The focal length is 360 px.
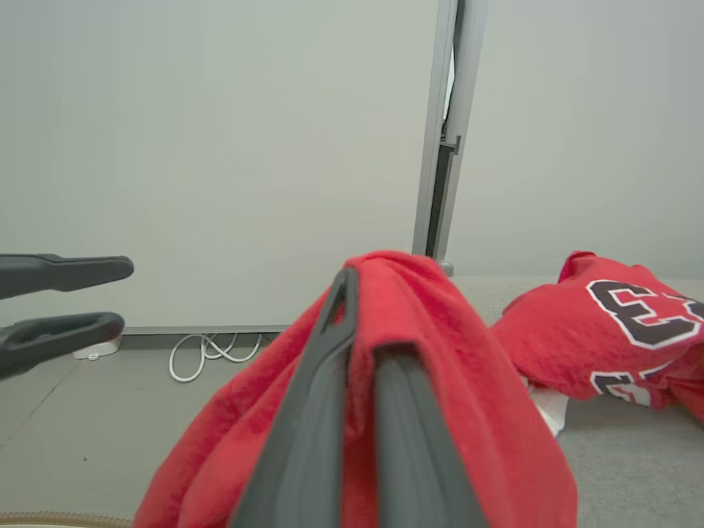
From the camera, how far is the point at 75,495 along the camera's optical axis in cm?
56.3

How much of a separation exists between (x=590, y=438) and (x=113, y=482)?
69.6 cm

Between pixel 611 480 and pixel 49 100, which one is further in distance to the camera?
pixel 49 100

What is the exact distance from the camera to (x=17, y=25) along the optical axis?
548mm

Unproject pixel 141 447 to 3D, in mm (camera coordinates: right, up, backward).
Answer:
(-376, -329, -643)

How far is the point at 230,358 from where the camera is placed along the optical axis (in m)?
0.850

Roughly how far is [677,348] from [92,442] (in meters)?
0.848

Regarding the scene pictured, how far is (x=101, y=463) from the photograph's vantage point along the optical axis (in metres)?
0.612

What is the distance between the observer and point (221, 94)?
0.614 m

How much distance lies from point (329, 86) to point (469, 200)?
1.146ft

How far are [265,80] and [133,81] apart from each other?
22.1 centimetres

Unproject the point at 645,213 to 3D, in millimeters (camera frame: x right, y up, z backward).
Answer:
(644, 112, -751)

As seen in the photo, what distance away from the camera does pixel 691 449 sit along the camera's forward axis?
0.235 meters

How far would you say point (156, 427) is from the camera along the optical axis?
0.684m

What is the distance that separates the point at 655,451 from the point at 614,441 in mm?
26

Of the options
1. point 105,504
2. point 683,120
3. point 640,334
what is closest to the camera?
point 640,334

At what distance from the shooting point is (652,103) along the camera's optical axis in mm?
643

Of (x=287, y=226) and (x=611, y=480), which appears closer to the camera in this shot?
(x=611, y=480)

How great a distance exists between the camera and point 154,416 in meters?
0.705

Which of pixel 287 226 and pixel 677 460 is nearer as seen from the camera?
pixel 677 460

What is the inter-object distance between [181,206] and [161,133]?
0.135 metres

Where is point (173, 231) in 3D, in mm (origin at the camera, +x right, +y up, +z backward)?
(-357, 65, -723)

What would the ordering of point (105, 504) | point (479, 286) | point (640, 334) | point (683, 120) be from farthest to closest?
point (683, 120)
point (105, 504)
point (479, 286)
point (640, 334)
